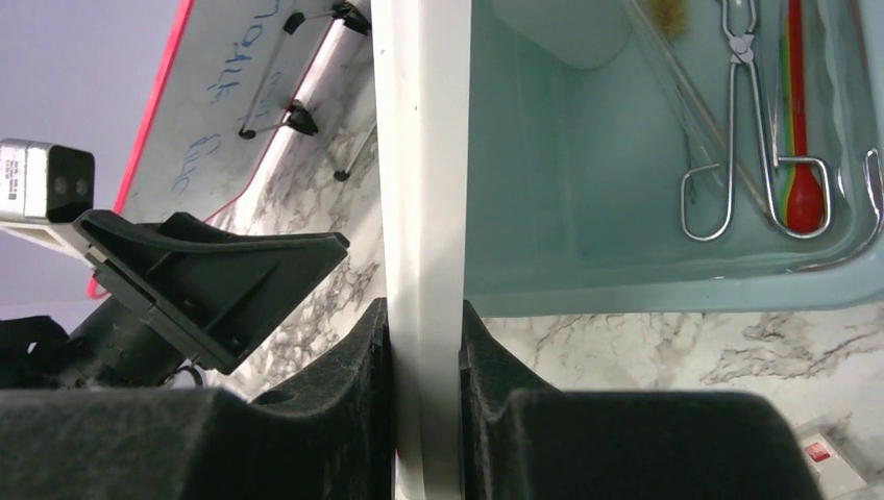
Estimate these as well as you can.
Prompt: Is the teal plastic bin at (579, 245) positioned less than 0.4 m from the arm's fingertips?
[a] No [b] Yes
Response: b

